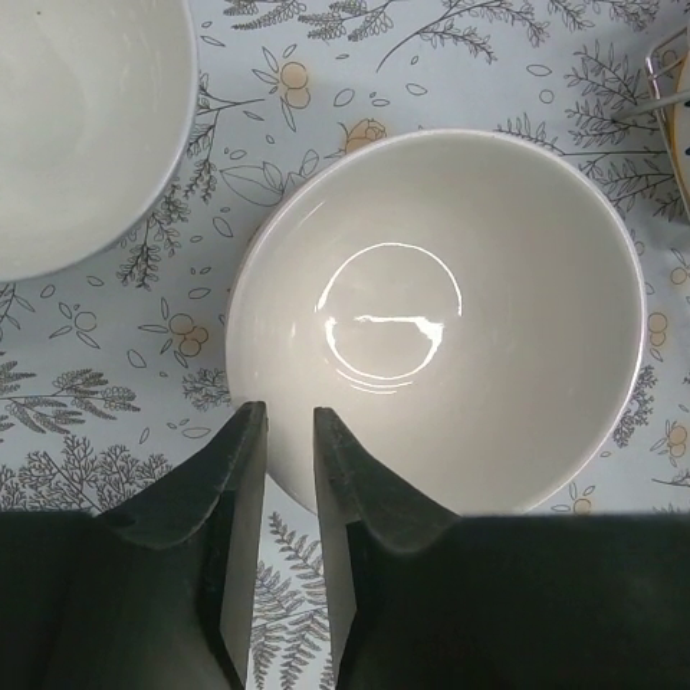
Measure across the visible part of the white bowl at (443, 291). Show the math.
True size ≈ 11.3 cm
Edge pixels: (227, 322), (643, 322)
Size in pixels = 643 − 227 = 416 px
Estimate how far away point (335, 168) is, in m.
0.136
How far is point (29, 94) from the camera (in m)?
0.191
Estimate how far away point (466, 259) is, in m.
0.189
